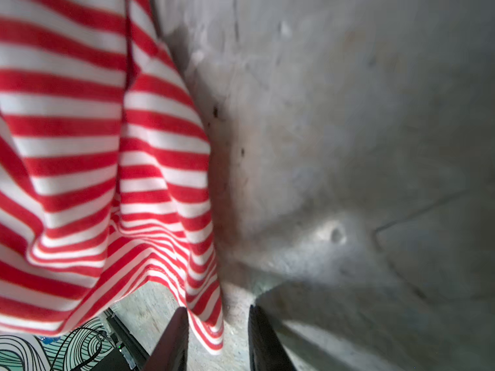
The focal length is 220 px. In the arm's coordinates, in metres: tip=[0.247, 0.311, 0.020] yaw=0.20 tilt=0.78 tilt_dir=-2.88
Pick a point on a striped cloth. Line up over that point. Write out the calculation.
Striped cloth: pixel (53, 207)
Spot straight below the gripper: (221, 311)
Error right in the image ≈ -0.031 m
Error up in the image ≈ 0.055 m
Image right, in the arm's axes = (cos(yaw), sin(yaw)) = (cos(0.20), sin(0.20)) = (0.980, 0.199)
Image up, in the arm's axes = (-sin(yaw), cos(yaw)) = (-0.199, 0.980)
Move = error right * image right + error up * image up = -0.031 * (0.980, 0.199) + 0.055 * (-0.199, 0.980) = (-0.041, 0.048) m
Goal = tip + move = (0.247, 0.311) + (-0.041, 0.048) = (0.206, 0.359) m
Length of the move = sqrt((-0.041)^2 + 0.048^2) = 0.063 m
Lined up to begin with (within 0.02 m)? 0.063 >= 0.02, so no
